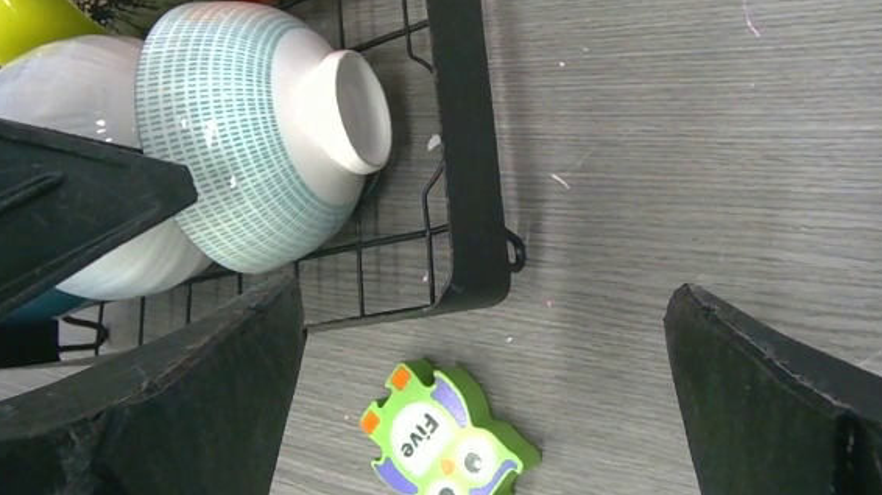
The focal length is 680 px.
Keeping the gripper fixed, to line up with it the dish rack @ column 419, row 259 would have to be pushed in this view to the right.
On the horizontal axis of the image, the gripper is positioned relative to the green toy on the right.
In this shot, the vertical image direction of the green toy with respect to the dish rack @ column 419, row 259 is down.
